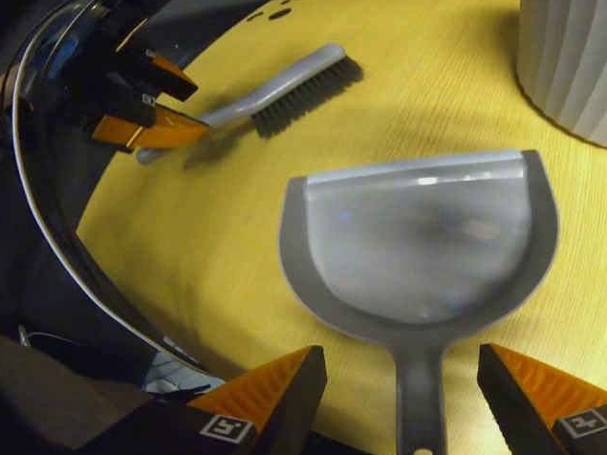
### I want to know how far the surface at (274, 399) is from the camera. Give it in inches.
3.8 in

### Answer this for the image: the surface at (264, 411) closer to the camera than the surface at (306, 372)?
yes

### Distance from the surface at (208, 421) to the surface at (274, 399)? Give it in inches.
1.2 in

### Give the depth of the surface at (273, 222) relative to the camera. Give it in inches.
10.3 in

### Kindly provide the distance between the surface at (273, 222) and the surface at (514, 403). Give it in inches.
8.9 in

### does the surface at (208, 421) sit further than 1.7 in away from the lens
yes

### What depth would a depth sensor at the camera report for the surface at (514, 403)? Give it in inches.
2.9 in

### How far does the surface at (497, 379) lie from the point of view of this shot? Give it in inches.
3.7 in

